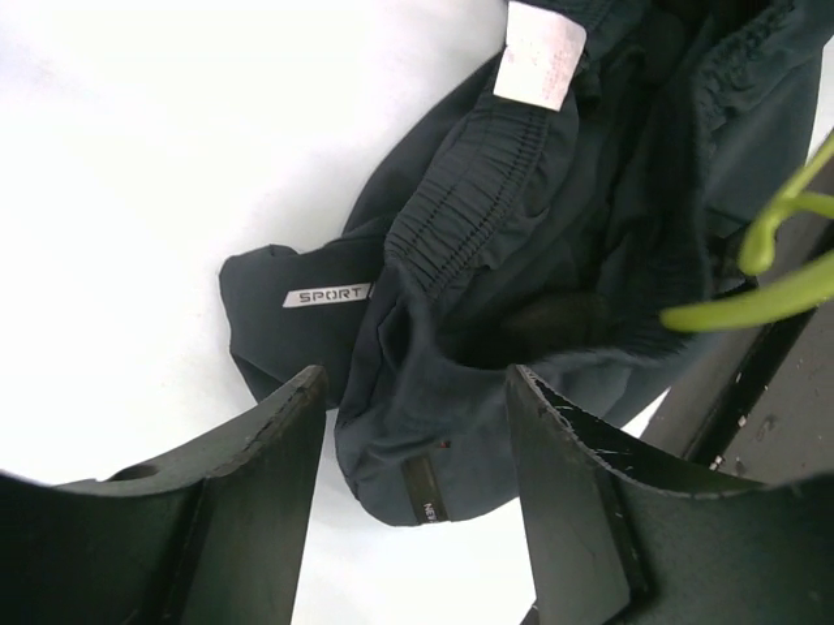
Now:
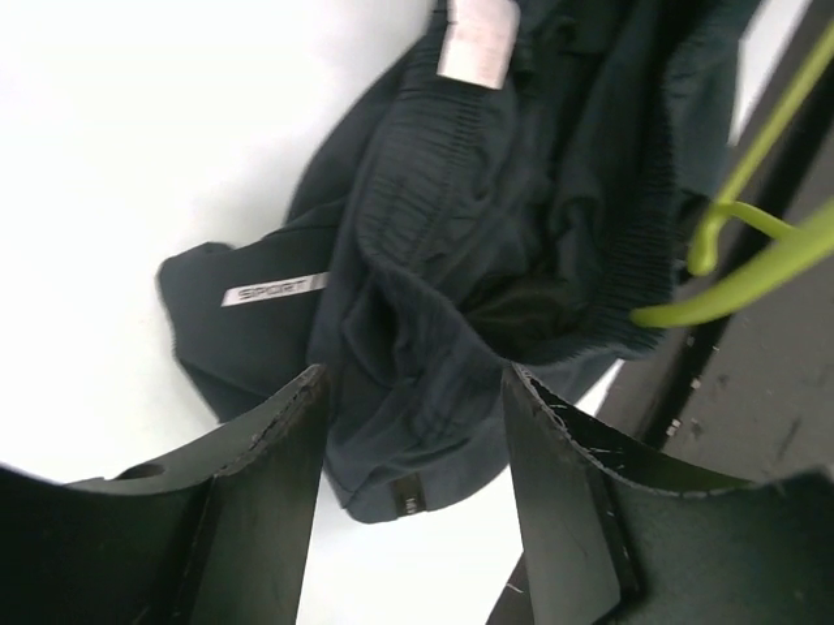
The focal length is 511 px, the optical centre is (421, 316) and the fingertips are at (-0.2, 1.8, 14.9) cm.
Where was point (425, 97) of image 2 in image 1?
[492, 117]
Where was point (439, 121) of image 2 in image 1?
[502, 140]
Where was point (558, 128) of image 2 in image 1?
[620, 154]
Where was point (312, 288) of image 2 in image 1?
[366, 296]
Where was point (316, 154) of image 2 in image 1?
[379, 164]
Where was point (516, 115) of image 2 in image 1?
[577, 138]
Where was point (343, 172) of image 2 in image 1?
[406, 183]
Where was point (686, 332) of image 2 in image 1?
[736, 368]
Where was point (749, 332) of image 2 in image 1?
[803, 374]
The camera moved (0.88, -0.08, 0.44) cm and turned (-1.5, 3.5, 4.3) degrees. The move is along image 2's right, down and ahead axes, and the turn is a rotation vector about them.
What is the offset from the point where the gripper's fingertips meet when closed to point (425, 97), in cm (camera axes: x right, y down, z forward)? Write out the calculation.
Same point in image 1: (492, 117)
Lens distortion: small
Corrected for the turn = (492, 117) rotated by (1.5, -3.5, -4.3) degrees = (445, 99)
Shift in x = 445 - 425 = 20 px
Pixels from centre = 445 - 421 = 24 px
Depth = (focal length * move right - pixels from centre * move ahead) / shift = (511 * 0.88 - 24 * 0.44) / 20 = (449.68 - 10.56) / 20 = 439.12 / 20 = 22.0 cm
Right of the camera = (x - centre x) * depth / focal length = (425 - 421) * 22.0 / 511 = 0.2 cm
Down from the camera = (y - centre y) * depth / focal length = (97 - 316) * 22.0 / 511 = -9.4 cm
From the fingertips = (right, down, depth) - fingertips = (0.2, -9.4, 22.0) - (-0.2, 1.8, 14.9) = (0.4, -11.2, 7.1) cm
If I closed now, would that point be between the fingertips? no
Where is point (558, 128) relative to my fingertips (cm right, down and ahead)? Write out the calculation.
Same point in image 1: (620, 154)
Lens distortion: small
Corrected for the turn = (620, 154) rotated by (1.5, -3.5, -4.3) degrees = (574, 130)
Shift in x = 574 - 558 = 16 px
Pixels from centre = 574 - 421 = 153 px
Depth = (focal length * move right - pixels from centre * move ahead) / shift = (511 * 0.88 - 153 * 0.44) / 16 = (449.68 - 67.32) / 16 = 382.36 / 16 = 23.9 cm
Right of the camera = (x - centre x) * depth / focal length = (558 - 421) * 23.9 / 511 = 6.4 cm
Down from the camera = (y - centre y) * depth / focal length = (128 - 316) * 23.9 / 511 = -8.8 cm
From the fingertips = (right, down, depth) - fingertips = (6.4, -8.8, 23.9) - (-0.2, 1.8, 14.9) = (6.6, -10.6, 9.0) cm
If I closed now, would that point be between the fingertips? no
